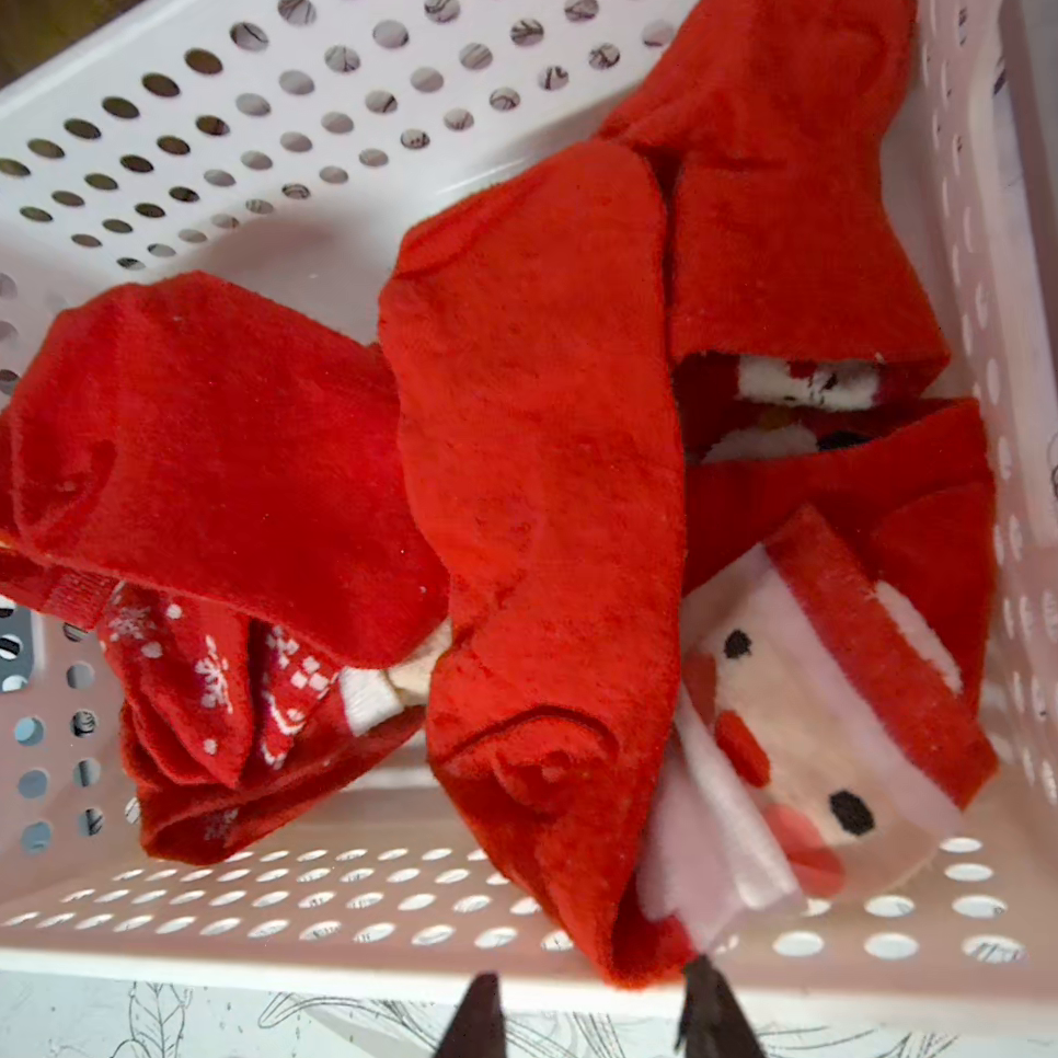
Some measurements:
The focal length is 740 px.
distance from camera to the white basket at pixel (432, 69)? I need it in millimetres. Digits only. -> 193
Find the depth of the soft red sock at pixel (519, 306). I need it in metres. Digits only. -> 0.169
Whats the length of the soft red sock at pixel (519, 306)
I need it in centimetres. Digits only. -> 15.9
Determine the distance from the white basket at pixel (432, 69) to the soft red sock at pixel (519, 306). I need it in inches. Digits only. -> 2.9
